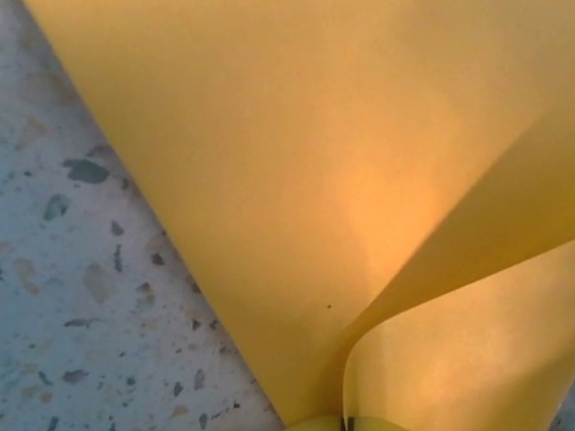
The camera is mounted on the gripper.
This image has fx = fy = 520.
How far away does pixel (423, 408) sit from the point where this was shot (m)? Estimated at 0.095 m.
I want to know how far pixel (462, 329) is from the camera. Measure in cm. I'd say 9.6 cm.
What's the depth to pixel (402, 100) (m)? It's about 0.086 m away.
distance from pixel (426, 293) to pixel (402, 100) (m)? Around 0.034 m, point to point.
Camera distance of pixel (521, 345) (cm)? Around 10.1 cm.
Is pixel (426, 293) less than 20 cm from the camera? yes
